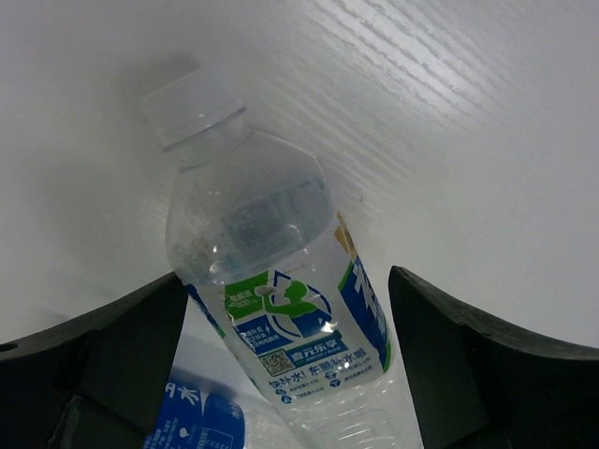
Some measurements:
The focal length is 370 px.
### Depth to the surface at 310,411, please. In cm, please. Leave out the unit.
15.5

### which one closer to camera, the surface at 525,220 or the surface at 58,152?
surface at 58,152

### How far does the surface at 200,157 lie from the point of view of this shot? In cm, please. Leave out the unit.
15.4

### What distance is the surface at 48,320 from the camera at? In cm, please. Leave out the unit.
19.4

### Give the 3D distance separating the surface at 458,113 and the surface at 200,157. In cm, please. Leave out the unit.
11.5

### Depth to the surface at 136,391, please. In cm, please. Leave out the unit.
10.0

